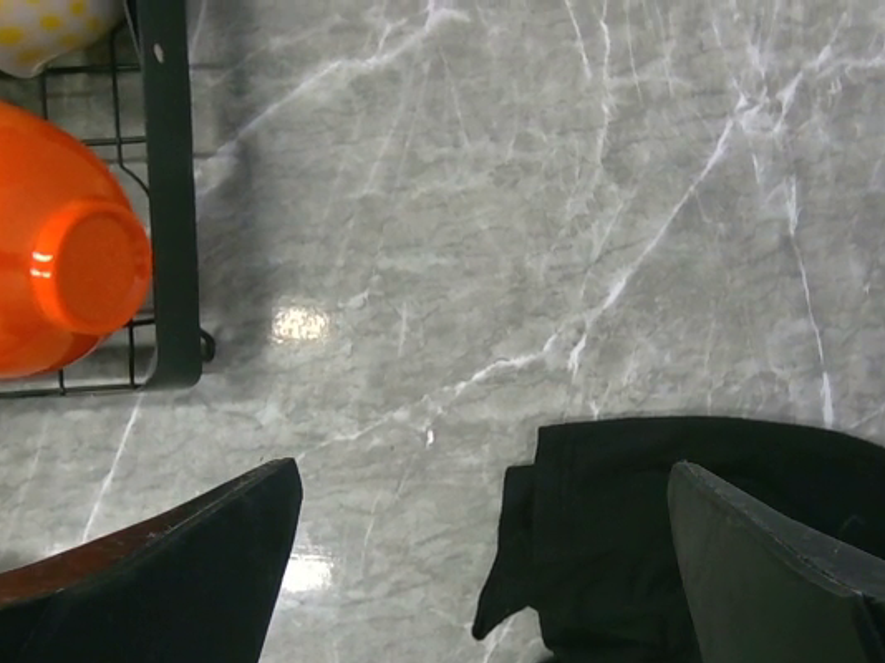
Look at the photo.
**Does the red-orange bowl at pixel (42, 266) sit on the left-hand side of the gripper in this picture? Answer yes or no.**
yes

